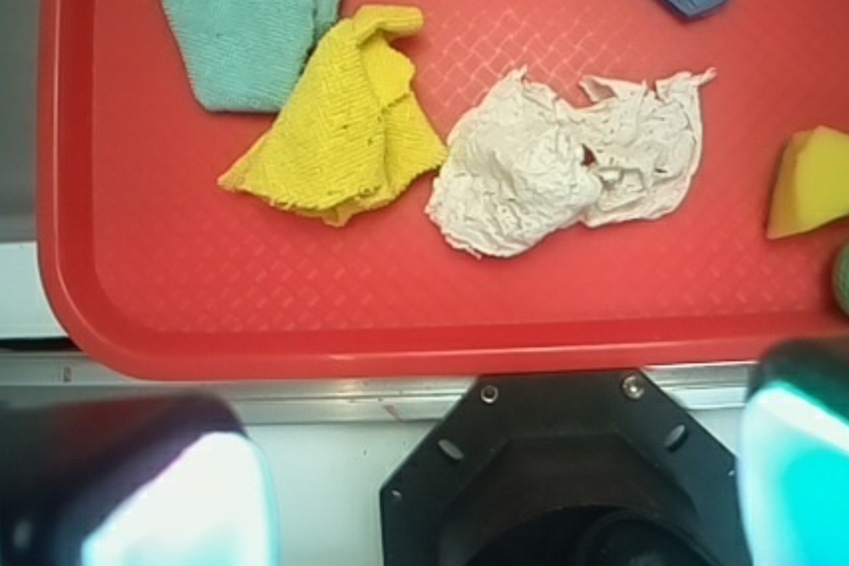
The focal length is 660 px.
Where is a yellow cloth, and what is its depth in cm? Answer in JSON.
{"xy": [352, 138], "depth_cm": 24.9}
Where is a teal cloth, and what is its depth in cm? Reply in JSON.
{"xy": [247, 12], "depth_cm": 28.0}
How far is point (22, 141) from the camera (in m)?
0.293
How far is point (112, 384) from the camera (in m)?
0.287
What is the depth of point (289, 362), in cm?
26.6
